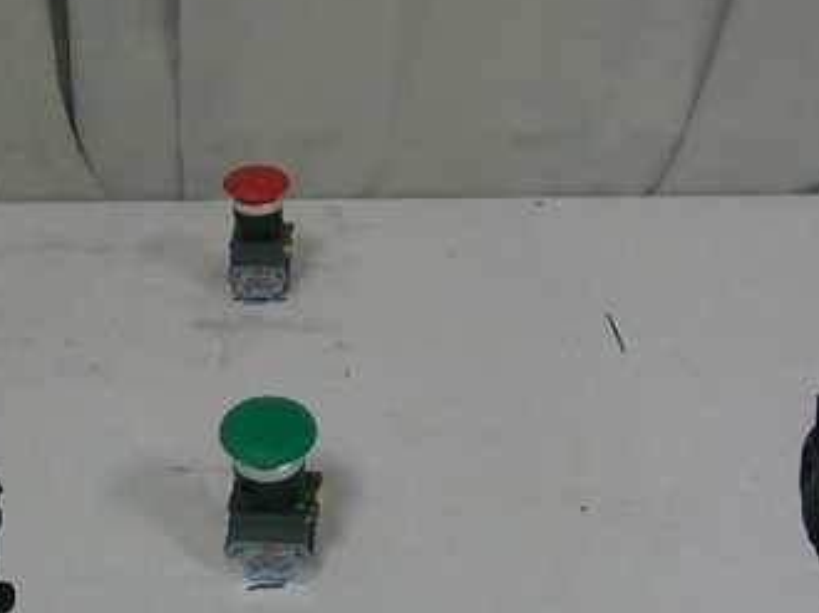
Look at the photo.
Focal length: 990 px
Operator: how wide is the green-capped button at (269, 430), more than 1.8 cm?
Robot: yes
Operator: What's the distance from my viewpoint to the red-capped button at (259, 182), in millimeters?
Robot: 576
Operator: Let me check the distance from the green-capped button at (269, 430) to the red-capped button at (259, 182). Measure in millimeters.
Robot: 219
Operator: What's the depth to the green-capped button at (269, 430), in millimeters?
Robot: 387
